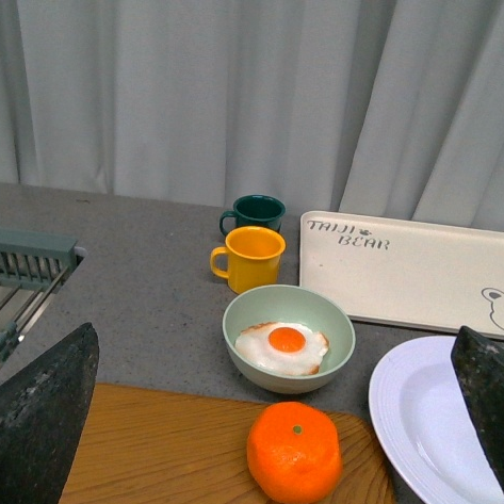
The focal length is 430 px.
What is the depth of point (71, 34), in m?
0.648
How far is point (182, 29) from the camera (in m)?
0.621
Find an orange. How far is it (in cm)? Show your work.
Pixel: (293, 444)
Endpoints: (247, 453), (340, 453)
Size in pixels = 340 − 247 = 93 px
Physical size ≈ 7.0 cm
Depth = focal length × physical size ÷ size in pixels = 430 × 7.0 ÷ 93 = 32.4 cm
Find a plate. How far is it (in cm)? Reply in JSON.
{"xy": [423, 428], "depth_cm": 39.9}
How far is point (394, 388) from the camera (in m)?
0.411
